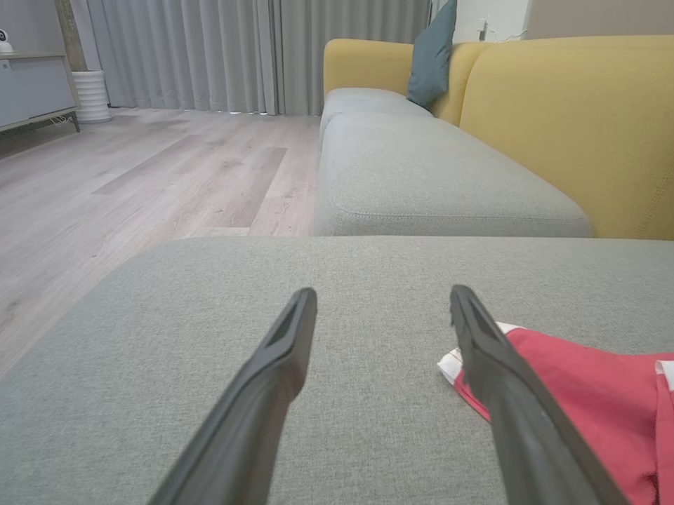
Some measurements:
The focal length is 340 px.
The distance from the camera to the surface at [67, 139] is 2.47 m.
Along the camera's viewing axis, the surface at [417, 203] is 0.64 m out.
For the surface at [170, 228] versus the surface at [665, 433], the deeper object is the surface at [170, 228].
Weighing the surface at [30, 110] against the surface at [203, 69] for camera distance, the nearer is the surface at [30, 110].
